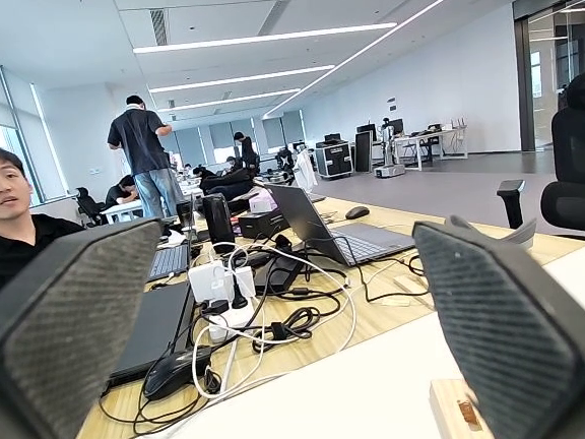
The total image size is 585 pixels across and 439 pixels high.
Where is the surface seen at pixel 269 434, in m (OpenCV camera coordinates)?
(-0.028, 0.267, 0.383)

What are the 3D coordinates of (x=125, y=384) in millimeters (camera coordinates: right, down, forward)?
(-288, 285, 528)

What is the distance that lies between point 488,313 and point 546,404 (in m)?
0.017

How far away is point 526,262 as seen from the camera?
6.1 cm

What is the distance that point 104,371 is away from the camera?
0.066m

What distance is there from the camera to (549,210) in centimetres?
127.5

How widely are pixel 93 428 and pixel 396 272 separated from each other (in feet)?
2.103

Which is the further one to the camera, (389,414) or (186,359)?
(186,359)

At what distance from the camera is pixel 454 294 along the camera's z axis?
0.074 meters

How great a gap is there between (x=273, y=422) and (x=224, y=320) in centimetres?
26.3

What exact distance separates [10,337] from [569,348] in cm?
8.6

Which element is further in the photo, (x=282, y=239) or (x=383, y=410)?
(x=282, y=239)

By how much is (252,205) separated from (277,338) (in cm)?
86.8

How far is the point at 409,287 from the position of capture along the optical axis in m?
0.665

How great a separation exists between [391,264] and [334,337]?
1.008ft

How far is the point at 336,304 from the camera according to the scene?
25.88 inches

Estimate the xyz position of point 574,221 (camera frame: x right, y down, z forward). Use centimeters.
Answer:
(106.9, 0.7, 118.4)

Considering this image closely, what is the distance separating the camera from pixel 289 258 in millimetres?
895

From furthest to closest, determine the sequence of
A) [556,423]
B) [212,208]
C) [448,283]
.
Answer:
[212,208] → [448,283] → [556,423]

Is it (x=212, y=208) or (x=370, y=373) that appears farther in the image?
(x=212, y=208)

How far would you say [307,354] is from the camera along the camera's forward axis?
1.709 feet

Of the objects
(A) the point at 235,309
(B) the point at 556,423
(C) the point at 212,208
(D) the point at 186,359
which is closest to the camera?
(B) the point at 556,423

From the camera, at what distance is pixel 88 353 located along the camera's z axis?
0.062 m
